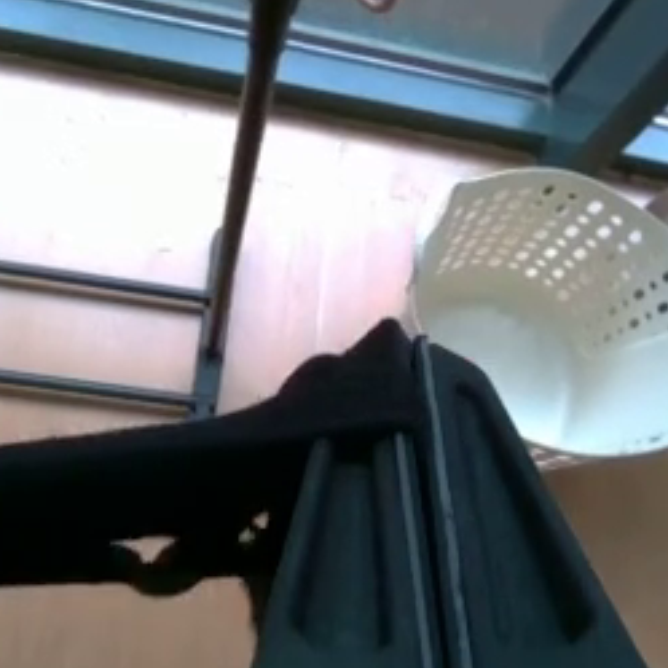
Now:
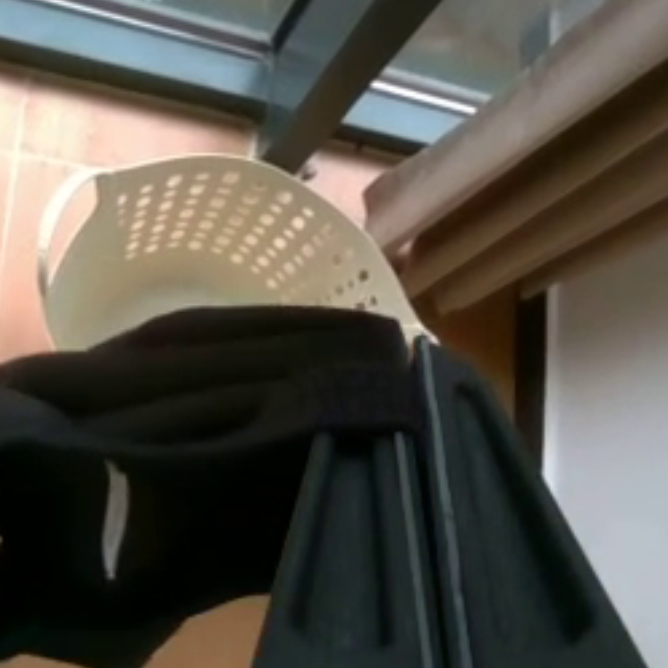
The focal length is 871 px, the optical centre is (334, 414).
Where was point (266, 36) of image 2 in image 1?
[547, 79]
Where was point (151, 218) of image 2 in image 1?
[470, 233]
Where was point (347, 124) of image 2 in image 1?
[625, 153]
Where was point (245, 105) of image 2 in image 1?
[527, 141]
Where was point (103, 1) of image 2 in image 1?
[408, 57]
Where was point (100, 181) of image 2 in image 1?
[457, 189]
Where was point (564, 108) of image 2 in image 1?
out of view
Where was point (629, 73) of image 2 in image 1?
out of view
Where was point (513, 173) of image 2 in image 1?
out of view
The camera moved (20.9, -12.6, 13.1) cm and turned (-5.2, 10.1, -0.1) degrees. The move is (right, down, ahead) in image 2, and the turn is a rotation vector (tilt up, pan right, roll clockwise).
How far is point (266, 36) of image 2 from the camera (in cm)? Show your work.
Match in image 1: (547, 79)
Lens distortion: small
With the camera's turn undone = (547, 79) rotated by (5.2, -10.1, 0.1) degrees = (395, -4)
Parallax in x = 395 − 266 = 129 px
Pixels from centre = 395 − 334 = 61 px
Depth = (focal length × move right − pixels from centre × move ahead) / parallax = (871 × 20.9 − 61 × 13.1) / 129 = (18203.9 − 799.1) / 129 = 17404.8 / 129 = 134.9 cm
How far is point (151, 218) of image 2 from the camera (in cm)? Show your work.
Match in image 1: (470, 233)
Lens distortion: small
With the camera's turn undone = (470, 233) rotated by (5.2, -10.1, 0.1) degrees = (317, 151)
Parallax in x = 317 − 151 = 166 px
Pixels from centre = 317 − 334 = -17 px
Depth = (focal length × move right − pixels from centre × move ahead) / parallax = (871 × 20.9 − (-17) × 13.1) / 166 = (18203.9 − (-222.7)) / 166 = 18426.6 / 166 = 111.0 cm
